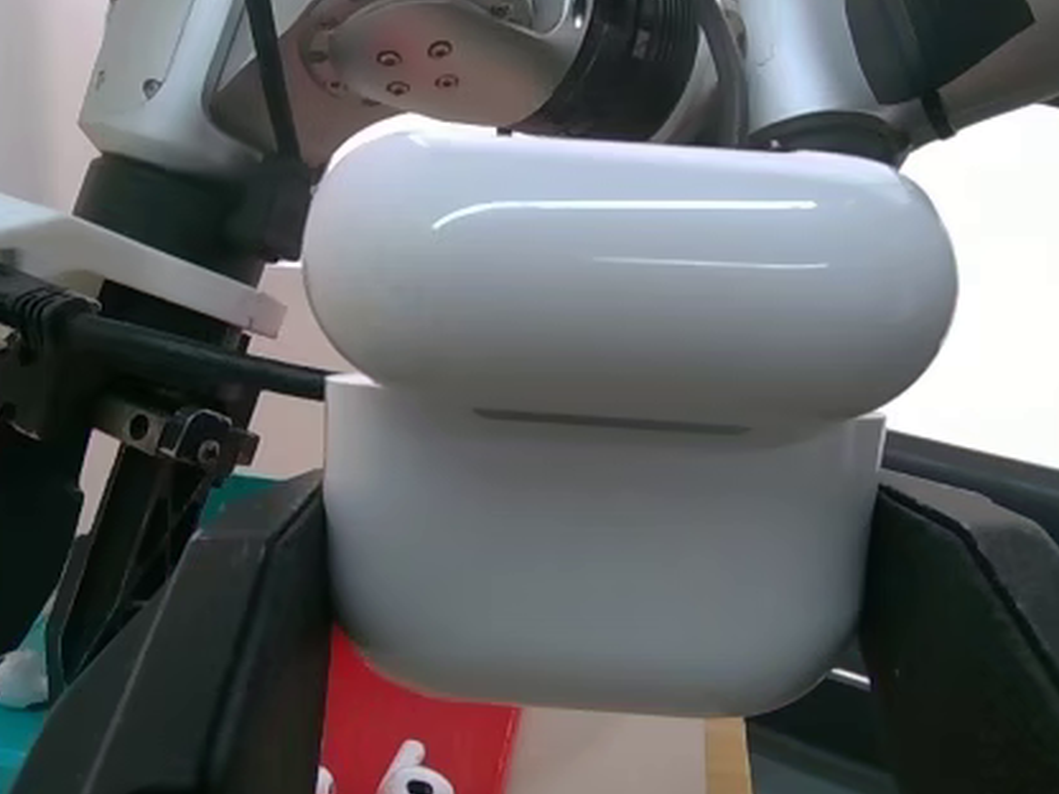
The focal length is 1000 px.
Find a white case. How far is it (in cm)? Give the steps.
Pixel: (607, 449)
Edge pixels: (592, 708), (640, 146)
Apparent size = sqrt((640 - 592)^2 + (708 - 146)^2) = 564 px
Physical size: about 4.9 cm
Depth = focal length * physical size / apparent size = 1000 * 4.9 / 564 = 8.7 cm
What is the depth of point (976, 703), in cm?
7.0
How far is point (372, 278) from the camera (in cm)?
7.4
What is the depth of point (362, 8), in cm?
22.5
